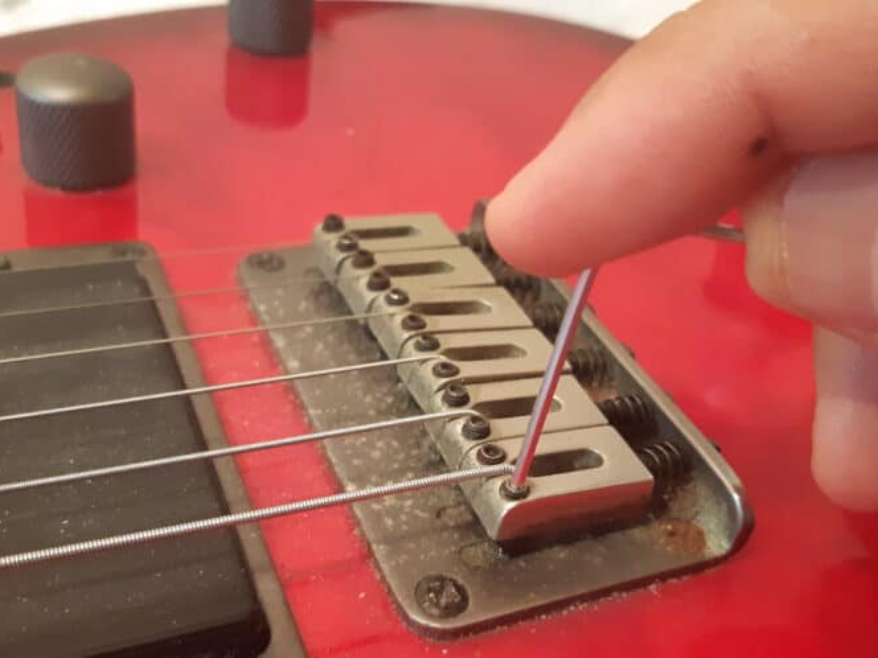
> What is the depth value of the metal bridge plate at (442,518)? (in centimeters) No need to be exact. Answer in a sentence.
The z-distance from the camera to the metal bridge plate at (442,518) is 20 centimeters.
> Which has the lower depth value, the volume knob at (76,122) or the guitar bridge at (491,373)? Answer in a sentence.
Measured from the camera, the closer of the volume knob at (76,122) and the guitar bridge at (491,373) is the guitar bridge.
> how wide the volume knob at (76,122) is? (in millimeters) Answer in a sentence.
The physical width of the volume knob at (76,122) comes out to 18 millimeters.
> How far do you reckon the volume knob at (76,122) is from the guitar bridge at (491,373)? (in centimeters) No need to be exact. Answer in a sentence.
The vector from the volume knob at (76,122) to the guitar bridge at (491,373) has a length of 8 centimeters.
